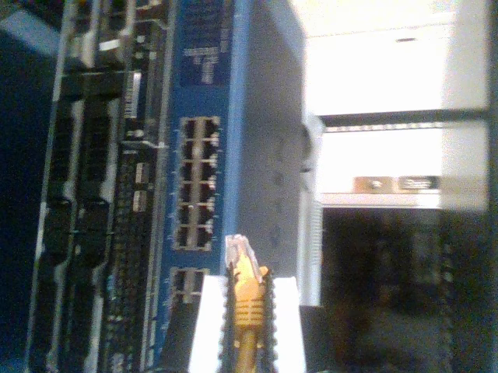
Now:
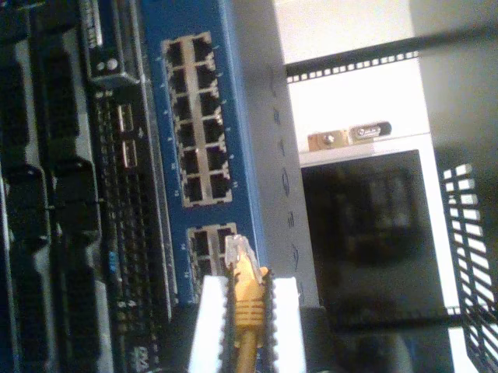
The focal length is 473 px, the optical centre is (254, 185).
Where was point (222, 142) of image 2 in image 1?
[211, 203]
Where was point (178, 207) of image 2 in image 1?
[168, 248]
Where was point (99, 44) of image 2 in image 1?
[132, 116]
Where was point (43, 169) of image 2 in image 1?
[76, 202]
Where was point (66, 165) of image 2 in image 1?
[92, 201]
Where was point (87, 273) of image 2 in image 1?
[91, 288]
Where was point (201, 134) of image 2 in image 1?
[197, 194]
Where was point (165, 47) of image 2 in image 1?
[183, 122]
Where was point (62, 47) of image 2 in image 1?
[107, 112]
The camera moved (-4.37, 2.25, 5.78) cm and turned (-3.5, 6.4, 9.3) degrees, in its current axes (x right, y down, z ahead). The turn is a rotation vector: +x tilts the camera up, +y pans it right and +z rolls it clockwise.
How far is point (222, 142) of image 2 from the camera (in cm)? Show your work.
Same point in image 1: (211, 203)
Lens distortion: small
Corrected for the turn = (211, 203) rotated by (3.5, -6.4, -9.3) degrees = (158, 185)
Parallax in x = 158 - 222 = -64 px
Pixels from centre = 158 - 254 = -96 px
Depth = (focal length * move right - pixels from centre * move ahead) / parallax = (473 * (-4.37) - (-96) * 5.78) / (-64) = (-2067.01 - (-554.88)) / (-64) = -1512.13 / (-64) = 23.6 cm
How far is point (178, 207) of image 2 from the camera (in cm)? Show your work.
Same point in image 1: (168, 248)
Lens distortion: small
Corrected for the turn = (168, 248) rotated by (3.5, -6.4, -9.3) degrees = (122, 238)
Parallax in x = 122 - 178 = -56 px
Pixels from centre = 122 - 254 = -132 px
Depth = (focal length * move right - pixels from centre * move ahead) / parallax = (473 * (-4.37) - (-132) * 5.78) / (-56) = (-2067.01 - (-762.96)) / (-56) = -1304.05 / (-56) = 23.3 cm
